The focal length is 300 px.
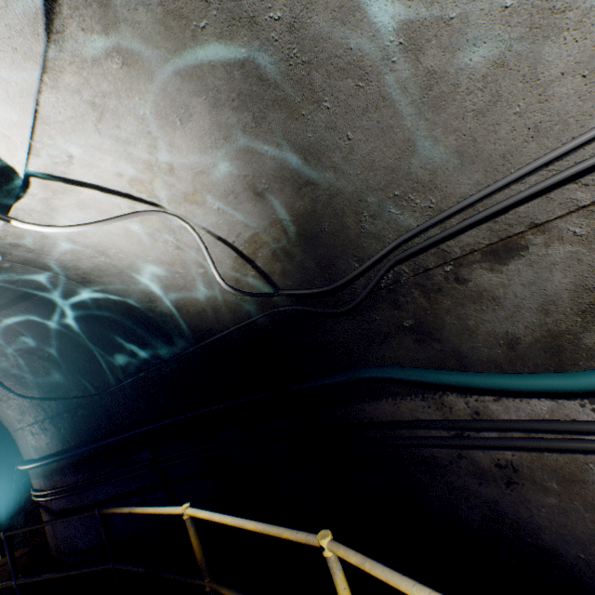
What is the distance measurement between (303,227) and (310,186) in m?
0.34

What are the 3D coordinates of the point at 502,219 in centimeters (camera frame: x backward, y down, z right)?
(-164, -43, 113)

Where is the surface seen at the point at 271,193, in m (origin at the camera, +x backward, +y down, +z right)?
(-2.22, -0.77, -0.19)

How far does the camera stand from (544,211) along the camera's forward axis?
1.51m

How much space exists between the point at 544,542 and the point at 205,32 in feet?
11.8

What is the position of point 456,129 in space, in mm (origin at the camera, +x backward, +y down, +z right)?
(-1517, -855, 808)

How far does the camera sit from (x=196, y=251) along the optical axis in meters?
2.88

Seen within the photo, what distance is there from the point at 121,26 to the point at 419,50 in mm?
1398

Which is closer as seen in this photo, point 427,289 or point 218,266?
point 427,289

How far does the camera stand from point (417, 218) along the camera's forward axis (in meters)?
1.90

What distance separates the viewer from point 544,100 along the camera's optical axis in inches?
51.2

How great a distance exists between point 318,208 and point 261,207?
18.0 inches

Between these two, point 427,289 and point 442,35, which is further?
point 427,289

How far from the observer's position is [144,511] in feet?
7.96

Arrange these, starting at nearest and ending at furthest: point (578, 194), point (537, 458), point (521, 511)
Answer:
point (578, 194)
point (537, 458)
point (521, 511)

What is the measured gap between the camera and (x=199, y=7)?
1.35 m

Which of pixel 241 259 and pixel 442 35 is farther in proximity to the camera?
pixel 241 259

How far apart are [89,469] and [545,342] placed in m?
5.88

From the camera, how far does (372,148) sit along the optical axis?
1.75m

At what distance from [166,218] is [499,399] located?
290cm

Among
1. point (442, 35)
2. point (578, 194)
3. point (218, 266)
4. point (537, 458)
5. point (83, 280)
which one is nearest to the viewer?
point (442, 35)

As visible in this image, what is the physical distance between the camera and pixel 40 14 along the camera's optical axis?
123 cm

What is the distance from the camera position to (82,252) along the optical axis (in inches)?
117
